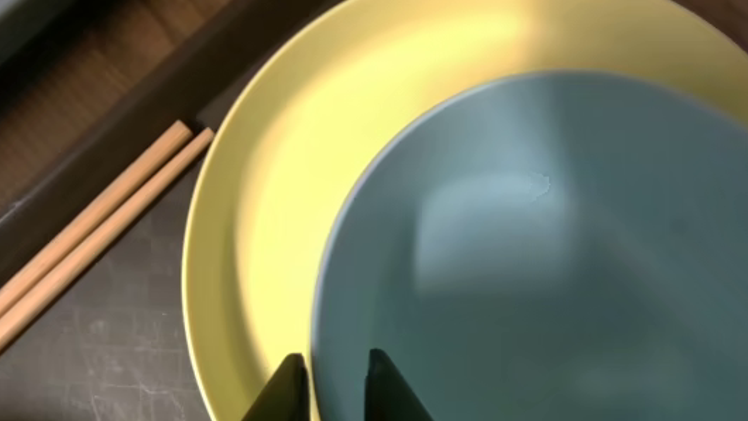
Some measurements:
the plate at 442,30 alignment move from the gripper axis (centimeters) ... 3.6 right; 6.7 up
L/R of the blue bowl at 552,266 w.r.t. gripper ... right
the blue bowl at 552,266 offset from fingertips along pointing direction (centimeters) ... 4.1
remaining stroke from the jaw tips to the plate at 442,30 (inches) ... 3.4
